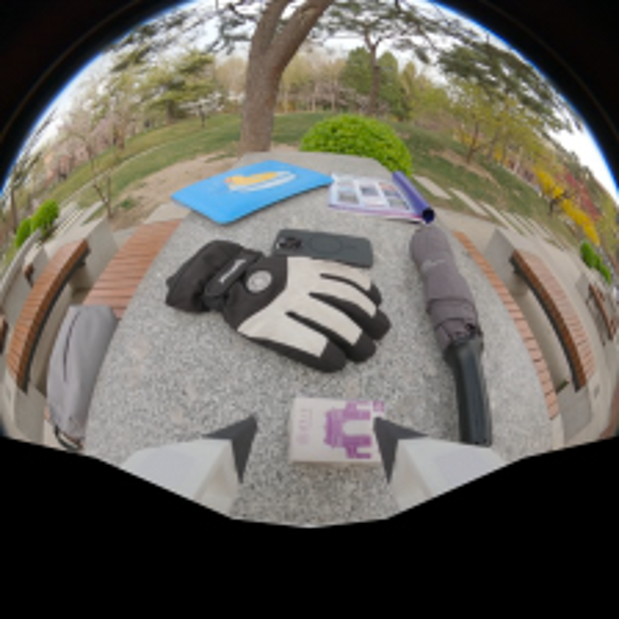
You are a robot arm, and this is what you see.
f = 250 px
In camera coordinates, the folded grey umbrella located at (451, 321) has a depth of 22 cm.
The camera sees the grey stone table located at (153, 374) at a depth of 20 cm.
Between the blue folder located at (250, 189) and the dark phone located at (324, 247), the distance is 25 cm.
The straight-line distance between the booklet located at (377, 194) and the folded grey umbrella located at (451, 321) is 42 cm.
